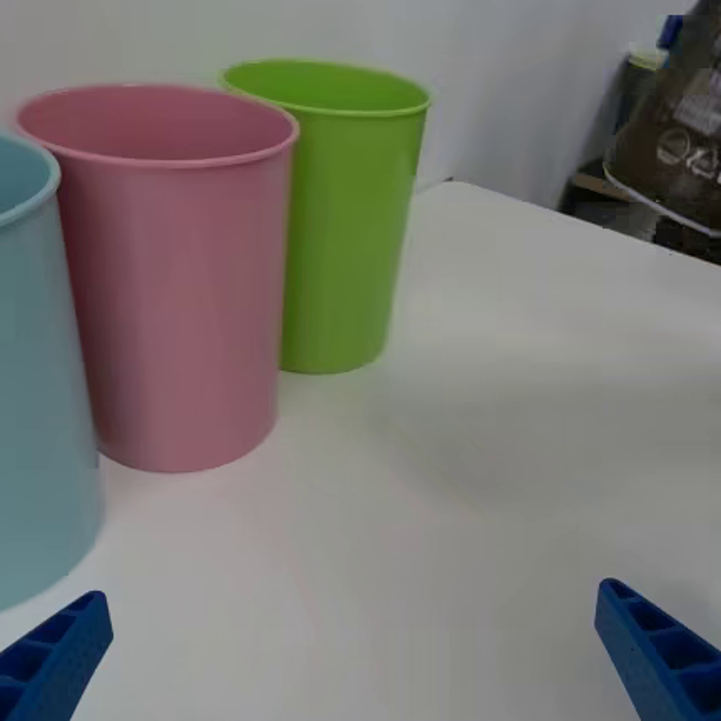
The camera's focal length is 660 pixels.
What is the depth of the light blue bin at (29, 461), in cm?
33.4
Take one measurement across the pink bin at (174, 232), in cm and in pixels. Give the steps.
Physical size ≈ 25.1 cm
Opposite edges: (158, 85), (158, 469)
Size in the image = 469 - 85 = 384 px
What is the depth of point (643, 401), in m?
0.595
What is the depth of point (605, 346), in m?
0.659
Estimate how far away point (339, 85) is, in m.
0.548
